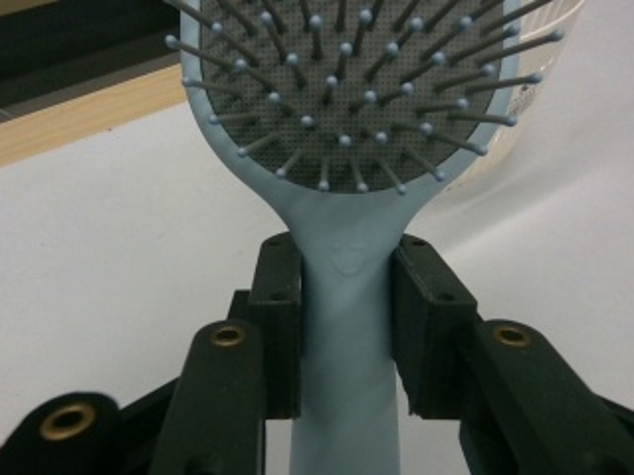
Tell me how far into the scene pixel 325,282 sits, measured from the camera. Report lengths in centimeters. About 9.2 centimeters.
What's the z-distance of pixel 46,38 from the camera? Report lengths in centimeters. 179.3 centimeters or so.
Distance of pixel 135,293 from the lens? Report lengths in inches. About 9.1 inches.
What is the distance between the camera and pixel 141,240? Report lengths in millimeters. About 255 millimeters from the camera.
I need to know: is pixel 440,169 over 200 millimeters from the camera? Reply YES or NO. NO.
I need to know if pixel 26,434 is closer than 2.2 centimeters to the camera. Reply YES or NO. NO.
